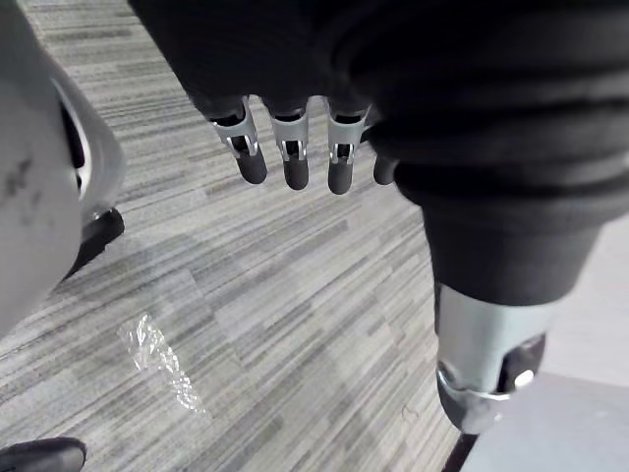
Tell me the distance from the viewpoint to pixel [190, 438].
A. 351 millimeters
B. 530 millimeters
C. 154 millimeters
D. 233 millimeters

B.

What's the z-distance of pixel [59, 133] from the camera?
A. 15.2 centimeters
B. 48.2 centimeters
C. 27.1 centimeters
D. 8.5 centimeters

A.

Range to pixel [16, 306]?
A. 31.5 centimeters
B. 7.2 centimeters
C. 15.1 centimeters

C.

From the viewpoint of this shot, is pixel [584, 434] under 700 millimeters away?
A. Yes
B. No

B.

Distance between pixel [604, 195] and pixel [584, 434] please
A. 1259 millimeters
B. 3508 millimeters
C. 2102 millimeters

A.

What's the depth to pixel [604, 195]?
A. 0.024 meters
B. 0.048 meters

B.

